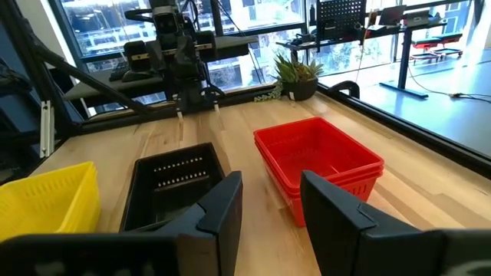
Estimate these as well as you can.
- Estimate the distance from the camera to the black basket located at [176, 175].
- 386 mm.
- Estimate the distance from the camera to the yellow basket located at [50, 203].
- 360 mm.
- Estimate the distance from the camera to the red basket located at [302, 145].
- 416 mm.
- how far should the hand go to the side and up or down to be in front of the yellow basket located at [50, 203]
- Left by 302 mm / down by 160 mm.
